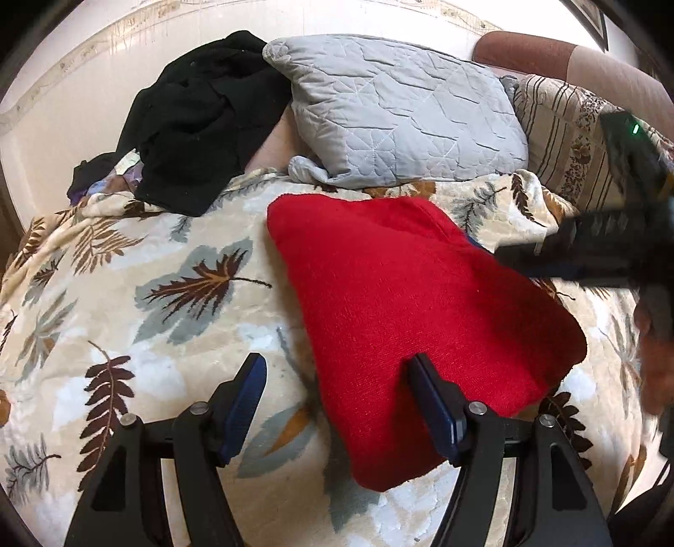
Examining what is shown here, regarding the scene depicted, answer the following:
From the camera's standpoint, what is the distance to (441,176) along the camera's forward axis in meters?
0.395

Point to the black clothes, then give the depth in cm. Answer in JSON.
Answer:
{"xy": [202, 113], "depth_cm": 33.8}

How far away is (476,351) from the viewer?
0.131 meters

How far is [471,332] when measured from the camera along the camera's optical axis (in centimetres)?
13.9

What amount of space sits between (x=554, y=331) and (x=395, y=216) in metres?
0.183

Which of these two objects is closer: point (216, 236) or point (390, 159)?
point (216, 236)

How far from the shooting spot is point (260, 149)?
43.4 cm

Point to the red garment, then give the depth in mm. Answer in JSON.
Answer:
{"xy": [413, 303], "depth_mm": 148}

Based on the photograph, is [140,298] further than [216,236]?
No

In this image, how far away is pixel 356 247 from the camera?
0.182 m

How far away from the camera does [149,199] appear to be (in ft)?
1.090

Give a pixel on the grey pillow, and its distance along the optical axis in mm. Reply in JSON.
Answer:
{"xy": [396, 122], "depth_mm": 341}

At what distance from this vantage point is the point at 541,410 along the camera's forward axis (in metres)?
0.148

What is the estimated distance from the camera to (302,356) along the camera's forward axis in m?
0.192

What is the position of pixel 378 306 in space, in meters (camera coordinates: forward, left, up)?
(0.146, -0.024, -0.010)

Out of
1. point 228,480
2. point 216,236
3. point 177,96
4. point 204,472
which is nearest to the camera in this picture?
point 204,472

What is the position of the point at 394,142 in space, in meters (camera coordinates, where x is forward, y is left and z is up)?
(0.340, -0.089, 0.226)

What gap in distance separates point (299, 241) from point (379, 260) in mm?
72

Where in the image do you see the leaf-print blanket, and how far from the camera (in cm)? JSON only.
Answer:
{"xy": [126, 294], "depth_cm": 22.1}

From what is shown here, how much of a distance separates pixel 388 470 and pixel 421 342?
0.069 m

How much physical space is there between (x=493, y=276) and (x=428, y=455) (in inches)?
5.20
